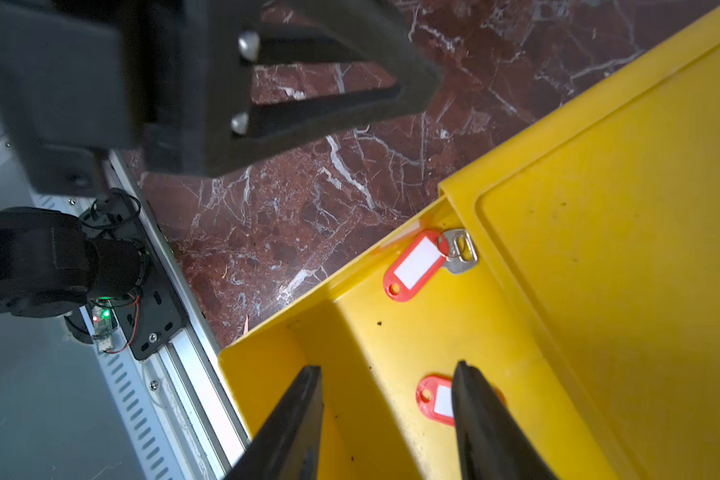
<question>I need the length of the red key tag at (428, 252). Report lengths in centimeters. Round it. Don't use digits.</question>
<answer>Five centimetres</answer>
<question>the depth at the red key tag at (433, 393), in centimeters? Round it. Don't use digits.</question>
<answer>Nineteen centimetres</answer>
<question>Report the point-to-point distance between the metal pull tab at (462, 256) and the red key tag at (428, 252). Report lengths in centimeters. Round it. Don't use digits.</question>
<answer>Two centimetres</answer>
